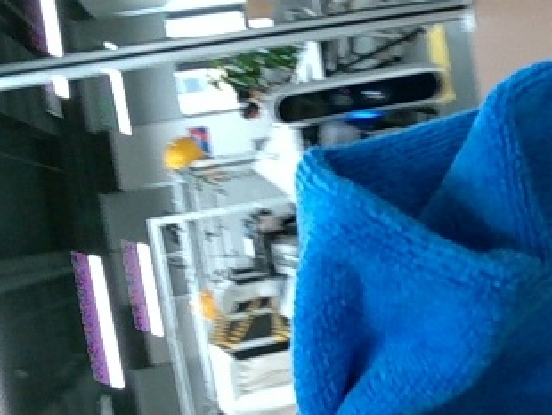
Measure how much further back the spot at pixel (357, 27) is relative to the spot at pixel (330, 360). 136.1 cm
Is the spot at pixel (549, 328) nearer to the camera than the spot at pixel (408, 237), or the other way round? the spot at pixel (408, 237)
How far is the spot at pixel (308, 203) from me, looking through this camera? 12.3 cm
